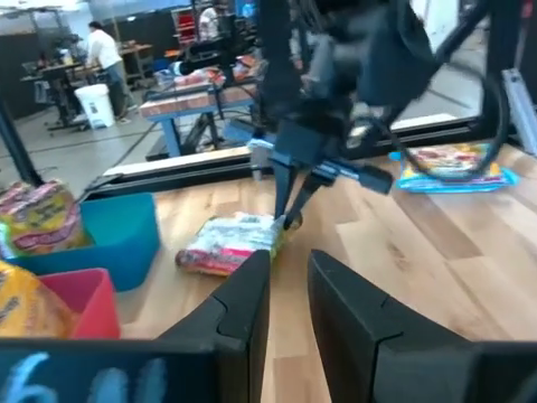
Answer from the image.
How far left/right must the TCP travel to sit in line with the teal bin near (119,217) in inches?
8.0 inches left
distance camera the teal bin
[inches]
19.5 inches
